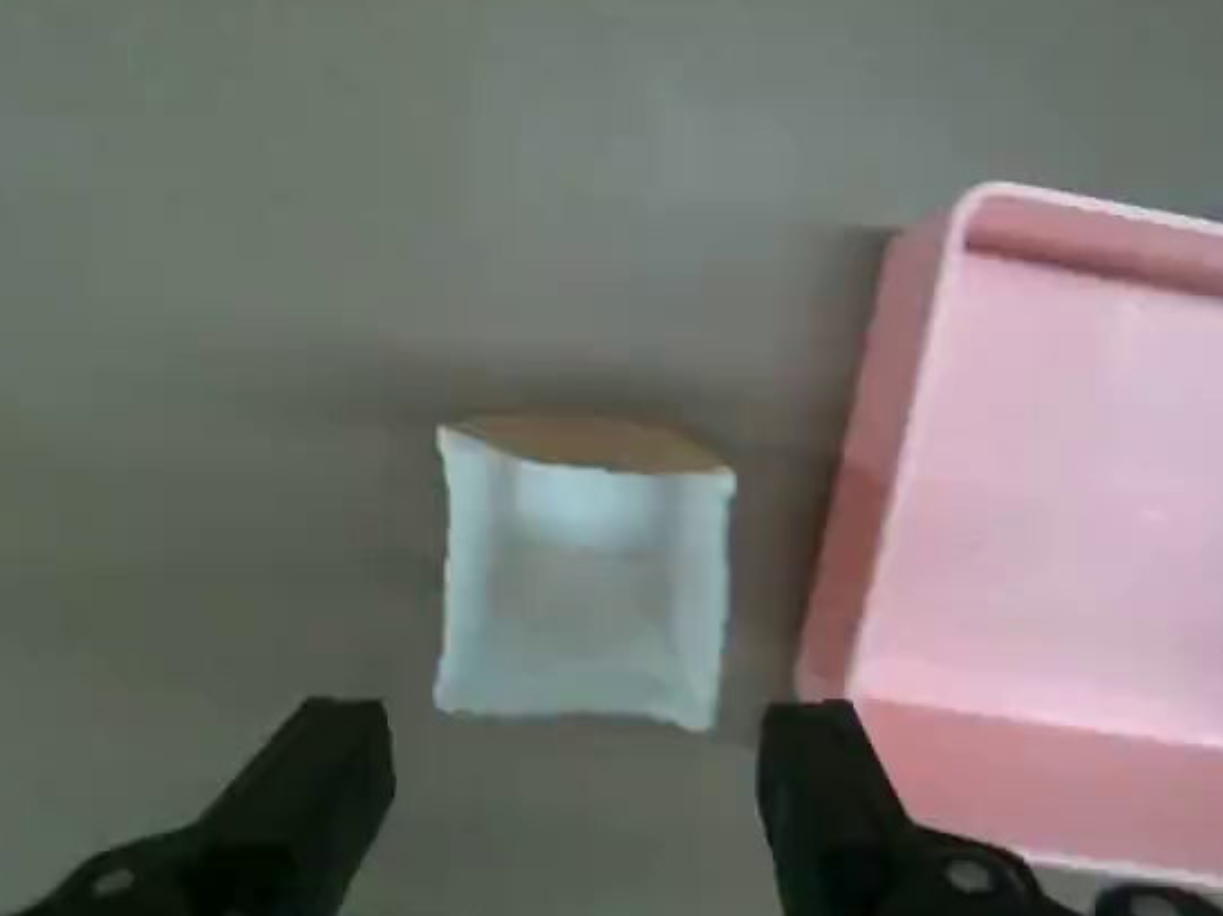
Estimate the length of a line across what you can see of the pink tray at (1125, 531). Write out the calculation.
Real span ~ 24.0 cm
Opposite edges: (1059, 864), (1151, 210)
Span in the image = sqrt((1151 - 1059)**2 + (864 - 210)**2) = 660 px
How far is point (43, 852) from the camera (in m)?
0.432
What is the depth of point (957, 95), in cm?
36.7
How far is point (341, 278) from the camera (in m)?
0.378
